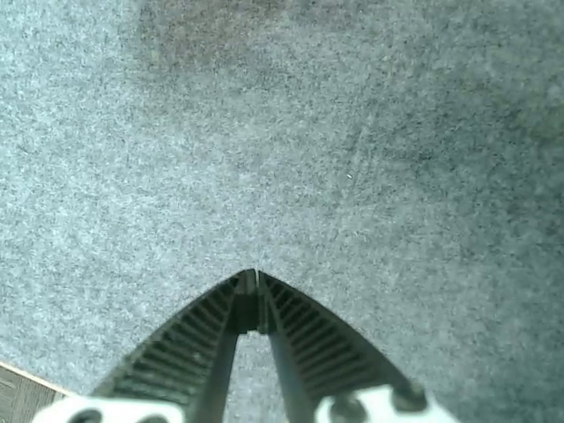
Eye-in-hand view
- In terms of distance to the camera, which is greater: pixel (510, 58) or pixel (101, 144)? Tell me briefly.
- It's pixel (101, 144).
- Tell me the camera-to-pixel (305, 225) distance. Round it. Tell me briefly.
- Close to 26 cm.
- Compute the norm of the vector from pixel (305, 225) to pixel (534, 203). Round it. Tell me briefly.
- Close to 14 cm.
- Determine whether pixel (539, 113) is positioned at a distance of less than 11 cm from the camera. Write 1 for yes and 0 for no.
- 0
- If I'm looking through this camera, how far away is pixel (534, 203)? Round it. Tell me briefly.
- 24 cm.
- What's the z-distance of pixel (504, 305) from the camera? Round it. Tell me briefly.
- I'd estimate 25 cm.
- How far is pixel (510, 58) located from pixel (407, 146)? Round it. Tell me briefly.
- Roughly 7 cm.
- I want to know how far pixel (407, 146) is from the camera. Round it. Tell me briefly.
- The camera is 24 cm from pixel (407, 146).
